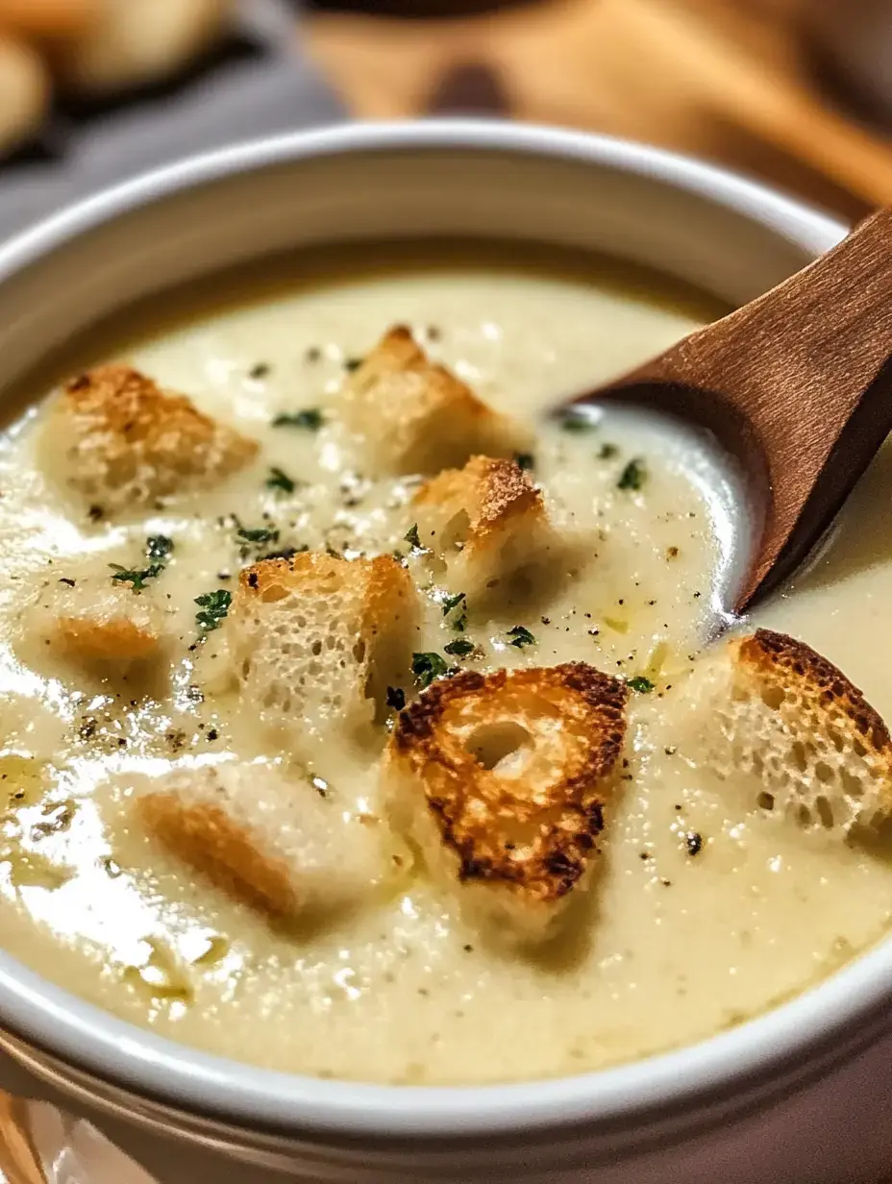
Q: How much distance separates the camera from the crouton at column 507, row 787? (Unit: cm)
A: 21.0
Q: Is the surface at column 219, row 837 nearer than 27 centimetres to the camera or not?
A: yep
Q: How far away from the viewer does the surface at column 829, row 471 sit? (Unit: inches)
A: 9.6
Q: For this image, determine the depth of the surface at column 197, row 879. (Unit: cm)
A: 21.4
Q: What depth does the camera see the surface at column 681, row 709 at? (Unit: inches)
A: 8.9
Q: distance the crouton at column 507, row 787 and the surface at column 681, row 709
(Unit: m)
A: 0.027
